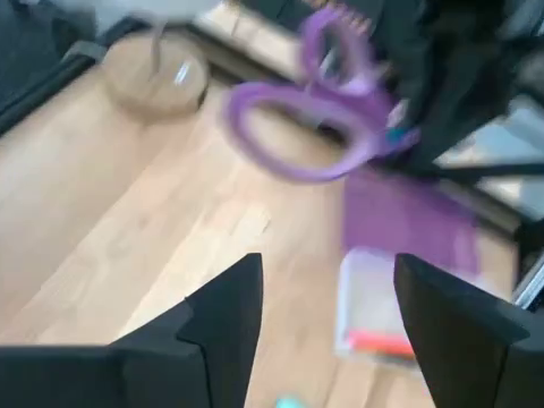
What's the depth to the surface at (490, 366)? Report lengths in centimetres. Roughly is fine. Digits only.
6
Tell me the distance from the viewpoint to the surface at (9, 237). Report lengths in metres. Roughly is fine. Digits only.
0.41
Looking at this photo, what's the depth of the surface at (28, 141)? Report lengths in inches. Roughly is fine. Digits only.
19
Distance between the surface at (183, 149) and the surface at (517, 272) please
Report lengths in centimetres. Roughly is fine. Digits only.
56
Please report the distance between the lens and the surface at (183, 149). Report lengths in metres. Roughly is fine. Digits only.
0.52
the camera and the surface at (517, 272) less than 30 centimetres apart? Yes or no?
No.
